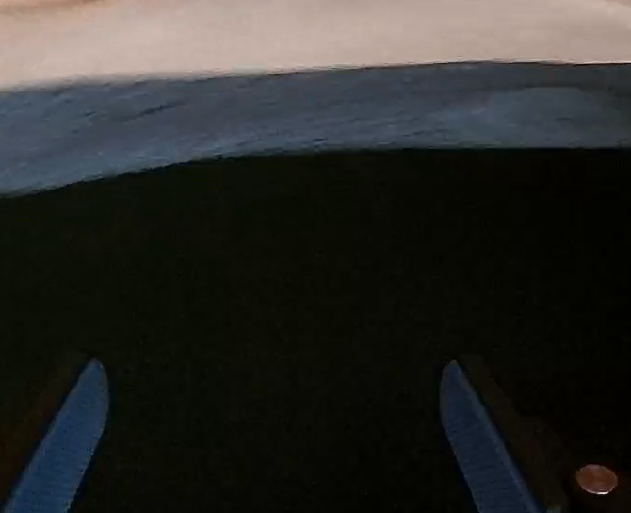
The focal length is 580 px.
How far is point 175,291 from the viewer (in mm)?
169

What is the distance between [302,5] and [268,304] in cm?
10.5

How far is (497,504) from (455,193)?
104 mm

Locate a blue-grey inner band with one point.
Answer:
(174, 123)

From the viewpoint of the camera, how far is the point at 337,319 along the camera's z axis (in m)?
0.163

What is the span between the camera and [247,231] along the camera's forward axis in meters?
0.173

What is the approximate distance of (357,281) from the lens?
0.165 metres

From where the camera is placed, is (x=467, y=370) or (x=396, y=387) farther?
(x=396, y=387)

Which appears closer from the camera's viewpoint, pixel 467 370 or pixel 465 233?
pixel 467 370

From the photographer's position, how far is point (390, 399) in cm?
15.6

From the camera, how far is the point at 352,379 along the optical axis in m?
0.157

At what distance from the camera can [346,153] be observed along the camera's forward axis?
7.05 inches

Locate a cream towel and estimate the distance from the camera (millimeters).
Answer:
(363,9), 191 millimeters

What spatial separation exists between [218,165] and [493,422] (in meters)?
0.123

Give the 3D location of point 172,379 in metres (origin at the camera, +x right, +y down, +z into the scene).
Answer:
(-0.040, 0.036, 0.160)

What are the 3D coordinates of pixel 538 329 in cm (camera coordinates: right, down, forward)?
(6.4, 2.2, 15.7)

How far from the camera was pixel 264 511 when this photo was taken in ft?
0.483

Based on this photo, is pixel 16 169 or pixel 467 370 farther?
pixel 16 169

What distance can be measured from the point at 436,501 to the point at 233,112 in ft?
0.448

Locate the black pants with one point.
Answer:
[268,283]
